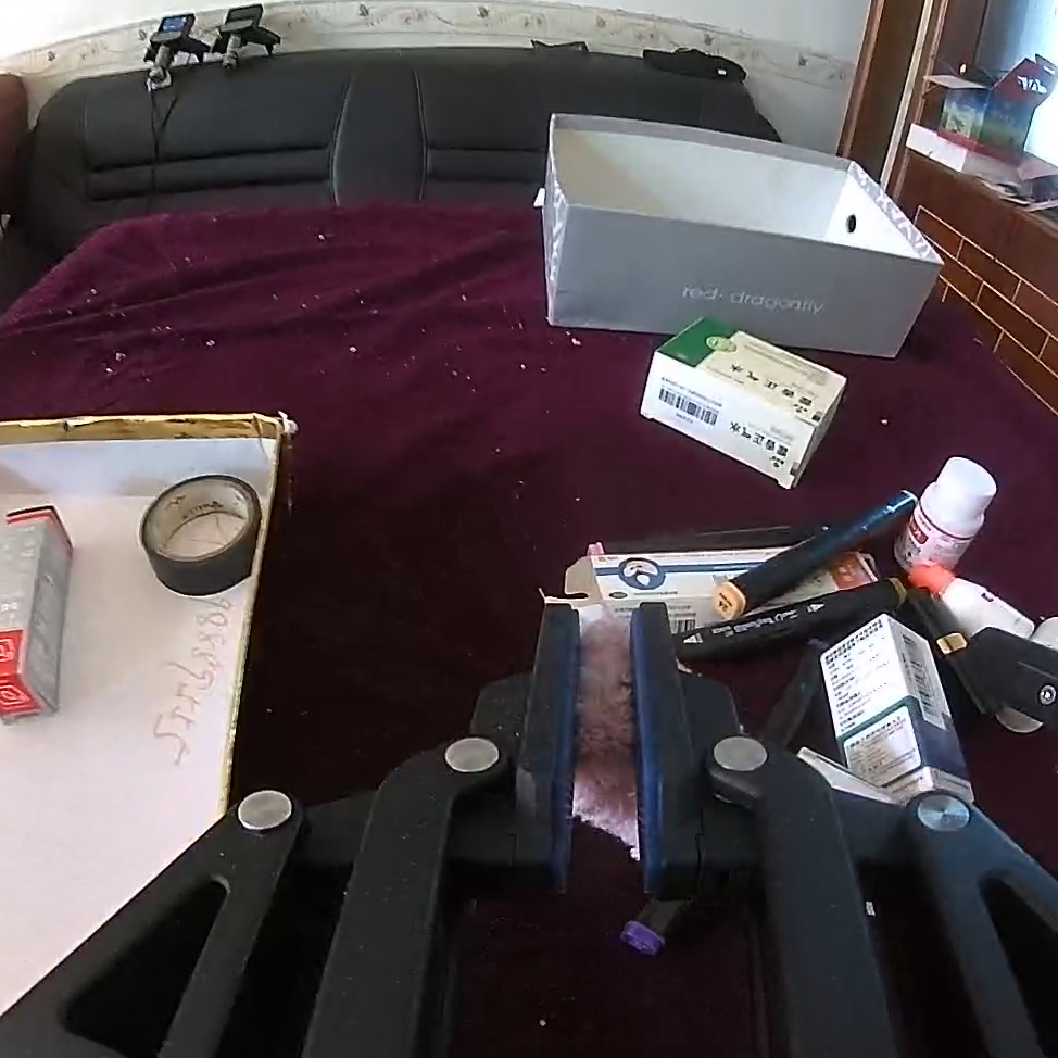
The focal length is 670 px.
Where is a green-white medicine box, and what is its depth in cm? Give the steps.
Position in the image: (743, 398)
Opposite edges: (655, 351), (822, 436)
Size in pixels = √((822 − 655)² + (436 − 351)²) = 187 px
Physical size ≈ 10.2 cm
Depth = focal length × physical size ÷ size in pixels = 670 × 10.2 ÷ 187 = 36.5 cm
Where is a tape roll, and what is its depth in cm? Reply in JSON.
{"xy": [200, 531], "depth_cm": 26.1}
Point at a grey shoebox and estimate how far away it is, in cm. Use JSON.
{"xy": [732, 243], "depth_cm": 41.3}
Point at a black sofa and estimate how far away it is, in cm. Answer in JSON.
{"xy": [374, 125], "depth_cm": 121.4}
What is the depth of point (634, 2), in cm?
138.8
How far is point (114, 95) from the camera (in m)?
1.026
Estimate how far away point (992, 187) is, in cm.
101.6
